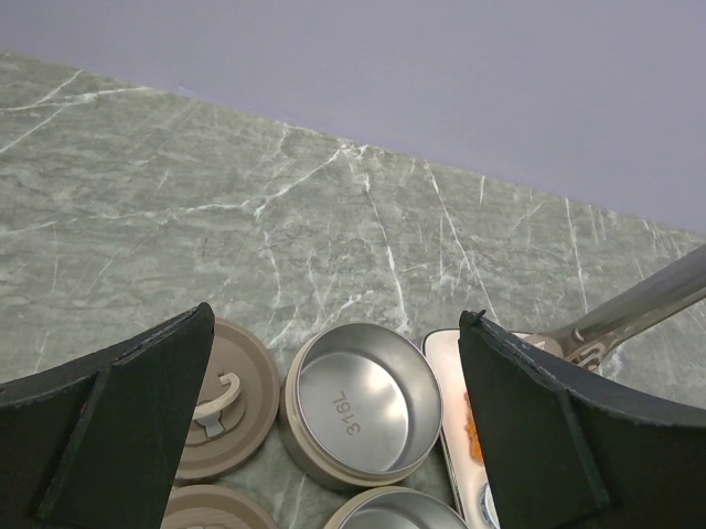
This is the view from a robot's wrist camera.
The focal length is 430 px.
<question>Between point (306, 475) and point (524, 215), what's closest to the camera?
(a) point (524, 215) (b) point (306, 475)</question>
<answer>b</answer>
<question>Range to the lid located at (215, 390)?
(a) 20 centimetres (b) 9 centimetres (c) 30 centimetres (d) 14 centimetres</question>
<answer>c</answer>
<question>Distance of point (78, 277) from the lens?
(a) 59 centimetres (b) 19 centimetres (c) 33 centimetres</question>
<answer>c</answer>
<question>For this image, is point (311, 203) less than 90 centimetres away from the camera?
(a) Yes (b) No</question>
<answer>a</answer>
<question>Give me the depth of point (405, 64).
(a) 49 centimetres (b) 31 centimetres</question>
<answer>a</answer>
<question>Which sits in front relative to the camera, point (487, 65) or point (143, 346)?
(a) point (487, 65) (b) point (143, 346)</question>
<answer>b</answer>
